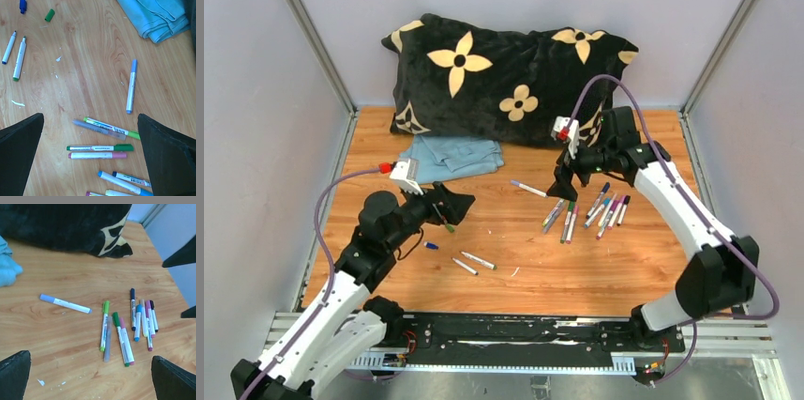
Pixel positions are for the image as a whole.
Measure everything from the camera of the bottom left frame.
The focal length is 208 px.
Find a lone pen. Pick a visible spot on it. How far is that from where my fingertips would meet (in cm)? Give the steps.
Where the fingertips would meet: at (89, 357), depth ≈ 14.9 cm
Lone pen: at (65, 303), depth ≈ 45.5 cm
Forward = object depth - fingertip depth = 45.5 - 14.9 = 30.6 cm
Right of the fingertips ≈ -5.5 cm
Down from the fingertips ≈ -7.9 cm
Straight-line distance = sqrt(forward^2 + right^2 + down^2) = sqrt(30.6^2 + (-5.5)^2 + (-7.9)^2) = 32.1 cm
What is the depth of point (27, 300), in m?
0.419
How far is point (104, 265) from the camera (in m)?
0.605
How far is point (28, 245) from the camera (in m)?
0.484
